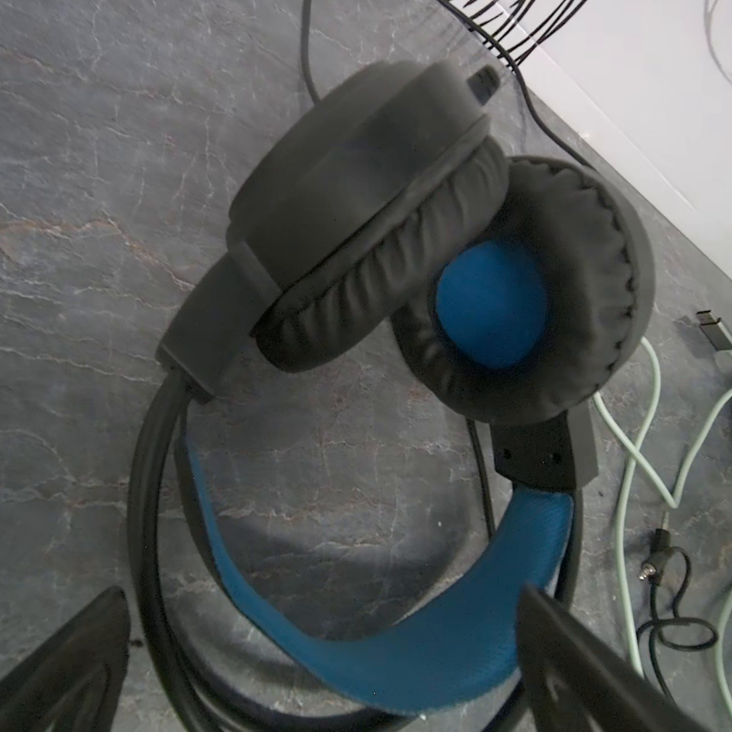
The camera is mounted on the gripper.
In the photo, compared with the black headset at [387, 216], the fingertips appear lower.
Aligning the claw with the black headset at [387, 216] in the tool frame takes 1.7 centimetres to the right and 7.4 centimetres up.
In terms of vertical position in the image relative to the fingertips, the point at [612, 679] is further down.
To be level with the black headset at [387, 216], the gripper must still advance 4.6 centimetres.
